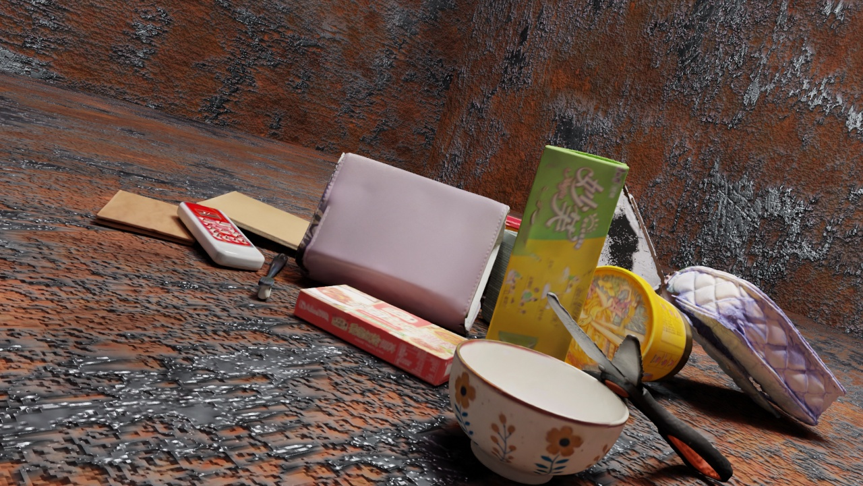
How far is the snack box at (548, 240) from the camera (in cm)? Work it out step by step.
Edges: (588, 154), (525, 347)
True size ≈ 18.6 cm
Apparent size = √((588 - 525)² + (347 - 154)²) = 203 px
Focal length ≈ 620 px
Distance = focal length · true size / apparent size = 620 · 18.6 / 203 = 56.8 cm
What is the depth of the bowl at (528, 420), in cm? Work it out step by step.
Edges: (453, 411), (629, 411)
True size ≈ 11.3 cm
Apparent size = 629 - 453 = 176 px
Distance = focal length · true size / apparent size = 620 · 11.3 / 176 = 39.8 cm
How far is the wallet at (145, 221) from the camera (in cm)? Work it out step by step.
Edges: (96, 215), (194, 239)
True size ≈ 11.4 cm
Apparent size = √((194 - 96)² + (239 - 215)²) = 101 px
Distance = focal length · true size / apparent size = 620 · 11.4 / 101 = 70.0 cm
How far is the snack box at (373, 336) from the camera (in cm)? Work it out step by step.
Edges: (300, 289), (451, 364)
True size ≈ 14.8 cm
Apparent size = √((451 - 300)² + (364 - 289)²) = 169 px
Distance = focal length · true size / apparent size = 620 · 14.8 / 169 = 54.3 cm
